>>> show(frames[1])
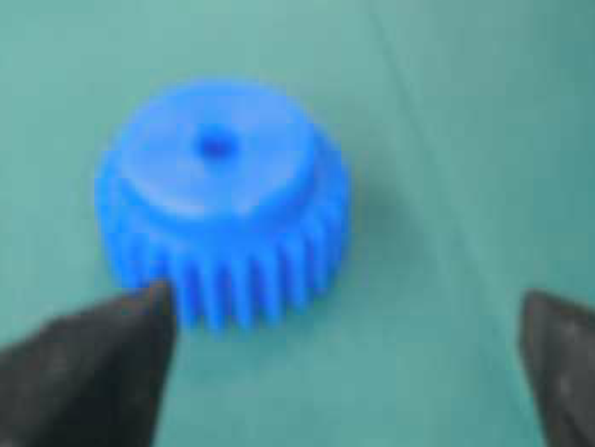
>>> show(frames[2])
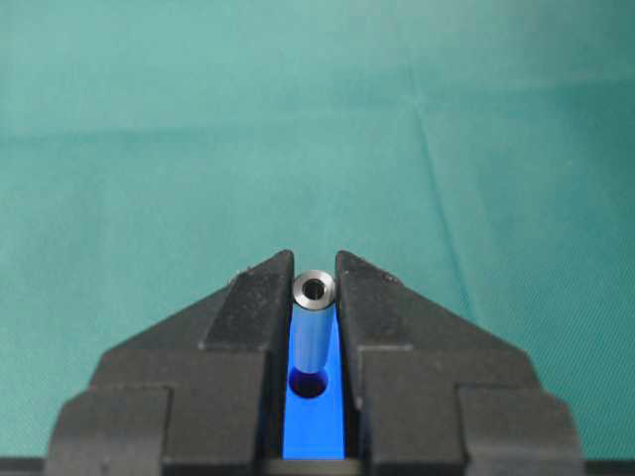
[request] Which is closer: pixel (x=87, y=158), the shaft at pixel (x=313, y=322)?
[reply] the shaft at pixel (x=313, y=322)
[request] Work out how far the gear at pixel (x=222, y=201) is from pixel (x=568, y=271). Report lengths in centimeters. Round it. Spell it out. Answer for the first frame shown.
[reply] twelve centimetres
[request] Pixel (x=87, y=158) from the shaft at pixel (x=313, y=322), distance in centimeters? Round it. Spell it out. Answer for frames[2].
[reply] twenty centimetres
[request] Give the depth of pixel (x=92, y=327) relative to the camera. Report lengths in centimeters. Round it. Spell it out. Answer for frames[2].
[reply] twenty-seven centimetres
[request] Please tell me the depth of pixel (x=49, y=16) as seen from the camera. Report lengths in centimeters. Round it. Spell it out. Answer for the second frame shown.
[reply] thirty-seven centimetres
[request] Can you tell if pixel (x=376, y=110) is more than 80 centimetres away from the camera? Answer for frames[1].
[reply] nope
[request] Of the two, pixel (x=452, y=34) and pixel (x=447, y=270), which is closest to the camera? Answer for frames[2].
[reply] pixel (x=447, y=270)
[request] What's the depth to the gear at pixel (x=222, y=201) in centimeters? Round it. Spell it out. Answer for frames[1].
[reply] thirty-three centimetres
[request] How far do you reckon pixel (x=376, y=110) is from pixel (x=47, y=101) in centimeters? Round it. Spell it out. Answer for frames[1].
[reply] twelve centimetres
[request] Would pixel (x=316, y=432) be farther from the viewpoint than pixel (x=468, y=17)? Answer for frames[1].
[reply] nope
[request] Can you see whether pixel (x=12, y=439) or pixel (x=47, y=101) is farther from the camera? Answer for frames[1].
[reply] pixel (x=47, y=101)
